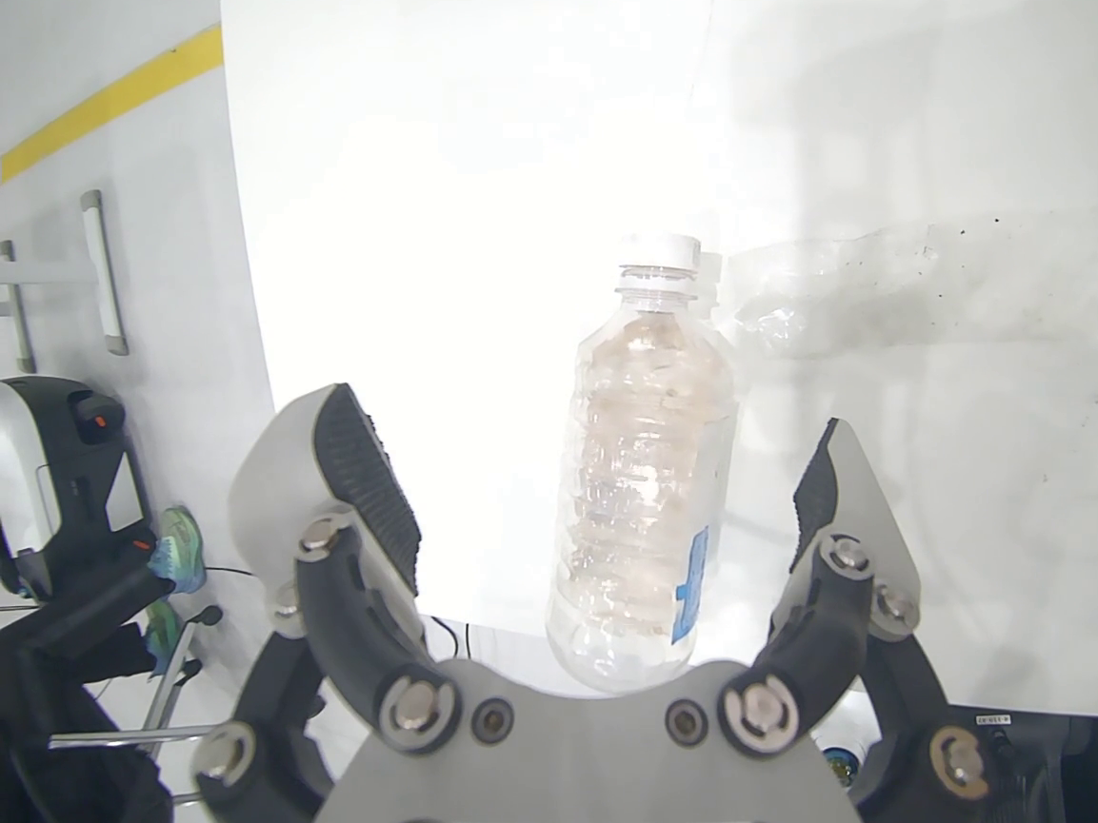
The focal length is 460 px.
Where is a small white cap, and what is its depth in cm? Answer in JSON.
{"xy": [674, 251], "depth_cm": 18.3}
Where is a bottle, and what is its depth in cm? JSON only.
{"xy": [653, 381], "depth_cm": 19.7}
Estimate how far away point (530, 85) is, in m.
0.201
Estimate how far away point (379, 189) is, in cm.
23.6
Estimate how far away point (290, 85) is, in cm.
24.0
